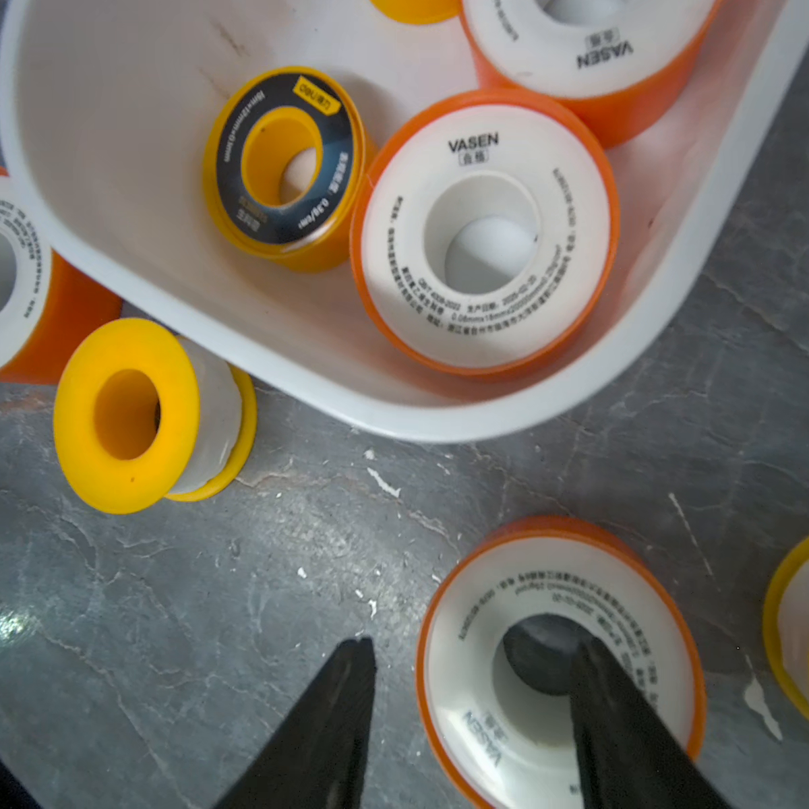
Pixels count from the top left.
> Is the x-value of the yellow black-faced spool near x=292, y=113 larger than that of the orange spool near x=494, y=156 in the image?
no
> Would shifting the yellow black-faced spool near x=292, y=113 a little to the right in the picture bring it closer to the orange spool near x=494, y=156 there?
yes
